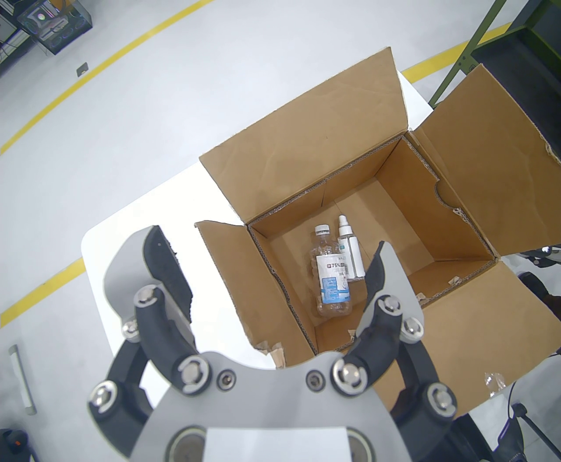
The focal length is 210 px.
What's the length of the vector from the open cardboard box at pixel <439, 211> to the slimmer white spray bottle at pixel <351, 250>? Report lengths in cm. 16.3
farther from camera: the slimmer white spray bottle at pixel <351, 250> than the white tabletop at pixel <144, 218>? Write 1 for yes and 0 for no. 0
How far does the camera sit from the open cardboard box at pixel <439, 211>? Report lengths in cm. 34.0
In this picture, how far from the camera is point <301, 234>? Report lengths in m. 0.481
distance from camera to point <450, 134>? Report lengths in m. 0.271
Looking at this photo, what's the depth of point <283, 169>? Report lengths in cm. 31.6
